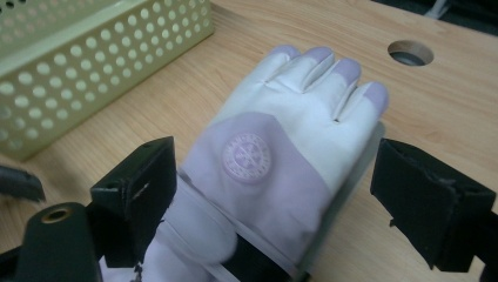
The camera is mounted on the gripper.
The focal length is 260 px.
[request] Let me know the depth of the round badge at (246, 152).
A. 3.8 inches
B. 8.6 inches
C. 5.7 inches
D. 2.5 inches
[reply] C.
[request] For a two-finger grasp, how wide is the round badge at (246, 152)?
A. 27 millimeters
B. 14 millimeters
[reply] A.
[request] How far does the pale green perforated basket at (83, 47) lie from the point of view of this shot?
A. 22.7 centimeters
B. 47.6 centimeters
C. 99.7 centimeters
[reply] A.
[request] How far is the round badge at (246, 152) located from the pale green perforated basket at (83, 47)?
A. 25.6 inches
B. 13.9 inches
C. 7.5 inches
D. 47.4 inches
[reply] C.
